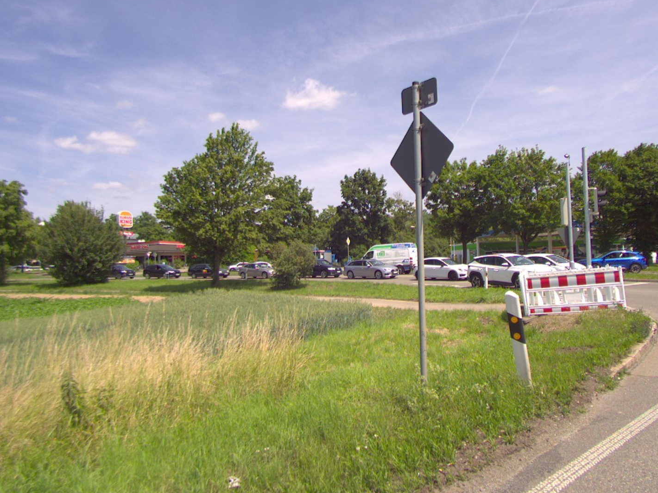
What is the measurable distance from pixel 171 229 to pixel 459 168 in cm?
3411

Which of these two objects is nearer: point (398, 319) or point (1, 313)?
point (398, 319)

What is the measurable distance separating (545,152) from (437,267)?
21.4 metres

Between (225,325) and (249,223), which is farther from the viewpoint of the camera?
(249,223)

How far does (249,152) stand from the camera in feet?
109

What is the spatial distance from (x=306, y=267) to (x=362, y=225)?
900 inches

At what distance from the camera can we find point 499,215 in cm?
4386

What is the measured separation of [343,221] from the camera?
5213 centimetres

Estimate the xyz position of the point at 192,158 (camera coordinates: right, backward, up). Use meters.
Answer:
(-9.70, -33.01, 6.02)

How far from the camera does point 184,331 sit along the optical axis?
11.4m

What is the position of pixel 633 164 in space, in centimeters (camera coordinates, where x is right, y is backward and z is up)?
(2916, -4324, 754)

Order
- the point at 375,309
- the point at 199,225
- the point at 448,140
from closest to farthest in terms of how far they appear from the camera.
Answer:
the point at 448,140
the point at 375,309
the point at 199,225

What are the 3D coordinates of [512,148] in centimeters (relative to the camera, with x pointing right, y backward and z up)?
(1915, -4746, 983)

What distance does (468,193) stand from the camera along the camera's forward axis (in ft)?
163

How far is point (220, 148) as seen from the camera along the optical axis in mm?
32032

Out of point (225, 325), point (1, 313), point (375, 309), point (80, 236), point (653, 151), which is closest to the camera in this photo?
point (225, 325)

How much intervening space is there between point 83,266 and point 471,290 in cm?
3284

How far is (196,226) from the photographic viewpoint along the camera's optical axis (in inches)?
1166

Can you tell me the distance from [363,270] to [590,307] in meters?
23.9

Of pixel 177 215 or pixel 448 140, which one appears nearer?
pixel 448 140

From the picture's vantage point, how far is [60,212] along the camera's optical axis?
39.4m

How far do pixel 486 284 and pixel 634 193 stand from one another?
3070cm

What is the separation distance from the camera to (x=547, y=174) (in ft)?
144
